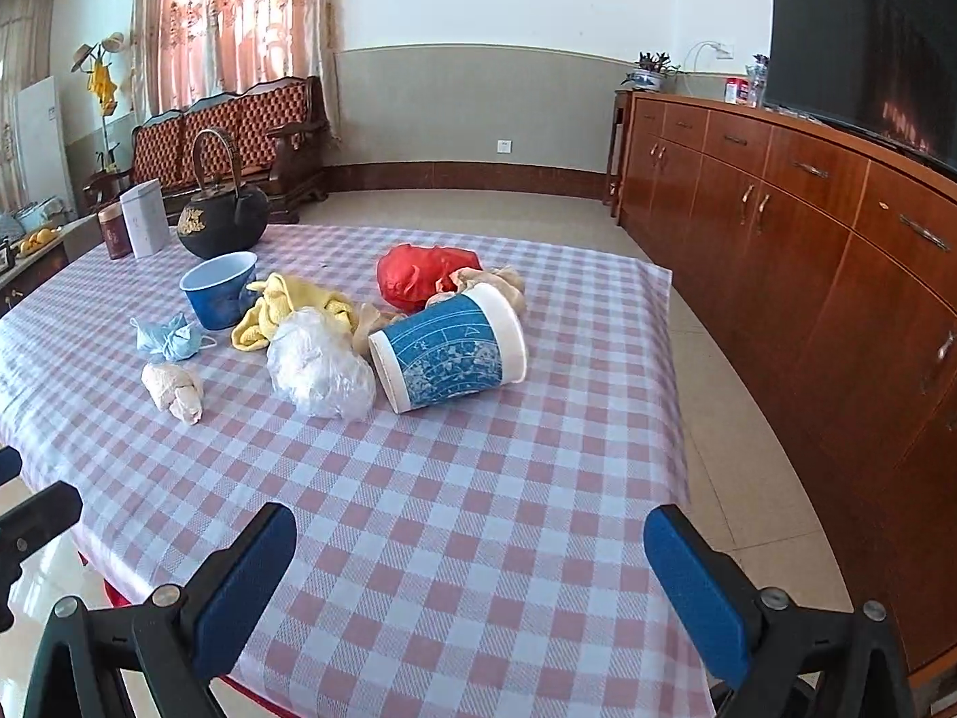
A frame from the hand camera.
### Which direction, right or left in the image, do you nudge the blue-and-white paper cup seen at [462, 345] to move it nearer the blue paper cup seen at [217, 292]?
left

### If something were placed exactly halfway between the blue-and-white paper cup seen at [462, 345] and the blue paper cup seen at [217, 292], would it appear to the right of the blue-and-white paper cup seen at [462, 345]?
no

